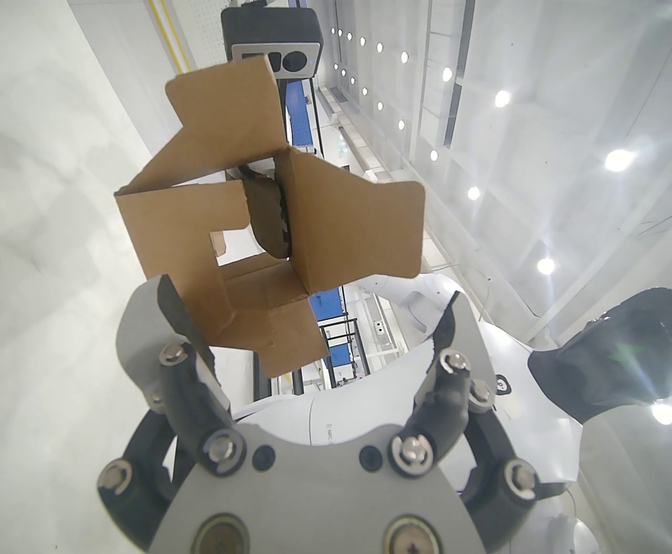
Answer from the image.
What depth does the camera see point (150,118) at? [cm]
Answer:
161.8 centimetres
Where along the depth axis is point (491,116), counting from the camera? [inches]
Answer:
136.9 inches
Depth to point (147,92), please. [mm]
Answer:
1618 millimetres
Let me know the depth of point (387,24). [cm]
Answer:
472.6 centimetres
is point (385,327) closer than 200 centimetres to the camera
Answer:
nope
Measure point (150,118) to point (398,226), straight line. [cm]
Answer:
220.9 centimetres
